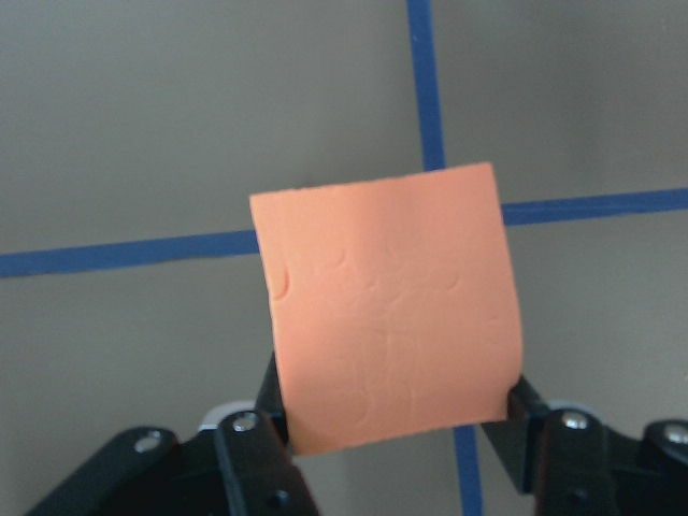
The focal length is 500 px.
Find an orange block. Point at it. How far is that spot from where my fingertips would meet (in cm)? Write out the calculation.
Where the fingertips would meet: pixel (389, 378), depth ≈ 15.9 cm
Orange block: pixel (390, 278), depth ≈ 12.3 cm
Ahead = object depth - fingertip depth = 12.3 - 15.9 = -3.6 cm
Right of the fingertips ≈ -0.2 cm
Down from the fingertips ≈ -3.3 cm
Straight-line distance = sqrt(ahead^2 + right^2 + down^2) = sqrt((-3.6)^2 + (-0.2)^2 + (-3.3)^2) = 4.9 cm
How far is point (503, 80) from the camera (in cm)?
21.8
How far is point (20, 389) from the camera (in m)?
0.191
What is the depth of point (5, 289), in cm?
19.0
